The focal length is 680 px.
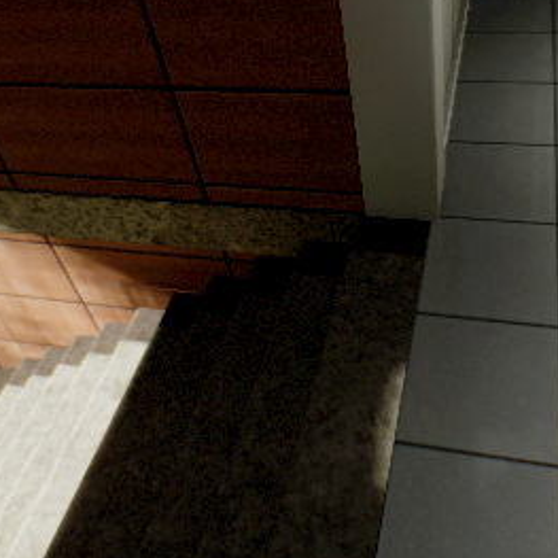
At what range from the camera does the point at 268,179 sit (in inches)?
113

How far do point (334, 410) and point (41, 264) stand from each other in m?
2.22

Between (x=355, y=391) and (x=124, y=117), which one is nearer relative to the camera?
(x=355, y=391)

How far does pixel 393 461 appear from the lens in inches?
83.7

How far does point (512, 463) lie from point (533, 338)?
0.46m

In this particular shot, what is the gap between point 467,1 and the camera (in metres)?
3.74

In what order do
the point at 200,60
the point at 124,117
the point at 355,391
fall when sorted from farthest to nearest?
the point at 124,117
the point at 200,60
the point at 355,391

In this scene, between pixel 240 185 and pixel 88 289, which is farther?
pixel 88 289

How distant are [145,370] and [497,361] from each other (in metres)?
1.78

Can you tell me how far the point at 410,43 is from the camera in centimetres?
214

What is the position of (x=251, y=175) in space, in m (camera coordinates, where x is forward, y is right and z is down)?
(2.87, -0.11, -0.46)

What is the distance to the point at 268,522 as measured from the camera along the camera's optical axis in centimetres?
227

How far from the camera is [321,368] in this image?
2.38m

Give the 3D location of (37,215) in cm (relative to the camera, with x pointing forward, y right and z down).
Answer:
(346, -119, -34)

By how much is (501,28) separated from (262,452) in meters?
2.66

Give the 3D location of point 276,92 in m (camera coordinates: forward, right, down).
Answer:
(2.49, 0.00, -0.71)

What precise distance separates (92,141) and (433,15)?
5.27 feet

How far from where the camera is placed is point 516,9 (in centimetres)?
371

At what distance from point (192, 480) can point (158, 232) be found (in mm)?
1206

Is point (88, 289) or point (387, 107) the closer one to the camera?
point (387, 107)

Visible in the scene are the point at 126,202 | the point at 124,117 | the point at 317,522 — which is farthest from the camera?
the point at 126,202

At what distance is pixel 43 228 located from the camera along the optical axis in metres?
3.53

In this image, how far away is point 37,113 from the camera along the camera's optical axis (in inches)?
116
